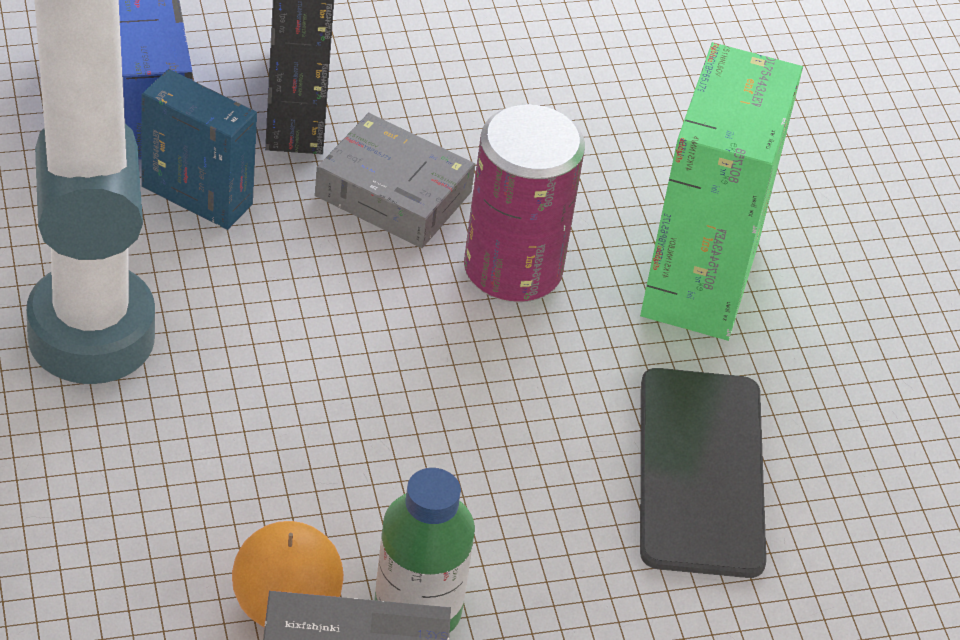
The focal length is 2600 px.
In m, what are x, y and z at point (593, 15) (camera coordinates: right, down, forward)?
(0.083, -0.223, 1.900)

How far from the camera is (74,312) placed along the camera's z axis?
1591 millimetres

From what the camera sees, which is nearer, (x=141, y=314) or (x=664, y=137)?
(x=141, y=314)

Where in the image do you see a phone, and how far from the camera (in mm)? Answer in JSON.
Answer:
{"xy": [701, 473], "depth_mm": 1606}

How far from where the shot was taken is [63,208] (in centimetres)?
150.6

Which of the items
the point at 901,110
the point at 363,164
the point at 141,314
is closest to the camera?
the point at 141,314

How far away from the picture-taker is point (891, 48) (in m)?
1.91

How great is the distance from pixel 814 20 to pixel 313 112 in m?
0.41

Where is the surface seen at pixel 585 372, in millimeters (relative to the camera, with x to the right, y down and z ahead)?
(68, 34, 1664)

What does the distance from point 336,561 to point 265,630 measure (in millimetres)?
176

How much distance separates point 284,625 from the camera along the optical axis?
1316 mm

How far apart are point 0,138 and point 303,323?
25.9cm

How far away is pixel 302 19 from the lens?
1685mm

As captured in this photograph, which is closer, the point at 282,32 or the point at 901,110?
the point at 282,32

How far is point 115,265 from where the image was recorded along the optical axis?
156.8 cm

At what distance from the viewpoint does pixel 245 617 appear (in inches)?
59.45

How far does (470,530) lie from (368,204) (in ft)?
1.08

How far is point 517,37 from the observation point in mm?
1876
